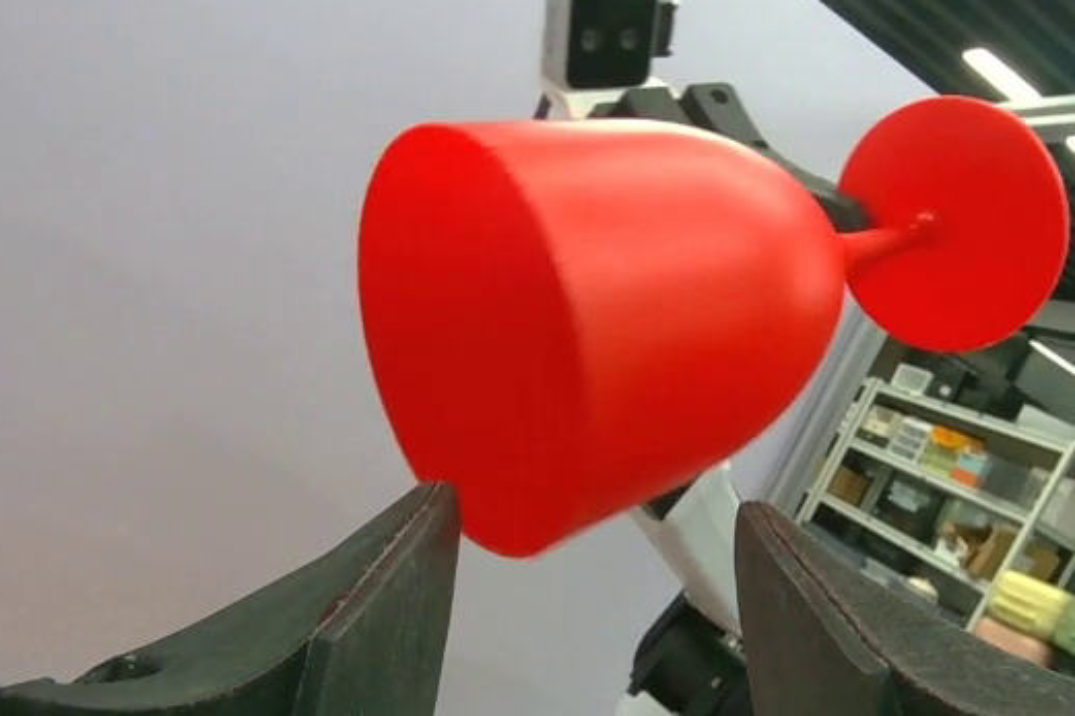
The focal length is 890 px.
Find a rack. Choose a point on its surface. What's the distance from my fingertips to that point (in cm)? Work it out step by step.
Where the fingertips would meet: at (591, 508), depth ≈ 14.9 cm
Rack: at (1051, 459), depth ≈ 429.0 cm
Forward = object depth − fingertip depth = 429.0 − 14.9 = 414.1 cm
Right of the fingertips ≈ 220.7 cm
Down from the fingertips ≈ 28.1 cm
Total distance = √(forward² + right² + down²) = √(414.1² + 220.7² + 28.1²) = 470.1 cm
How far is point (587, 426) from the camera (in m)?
0.153
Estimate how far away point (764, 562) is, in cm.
11.9
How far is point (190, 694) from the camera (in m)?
0.063
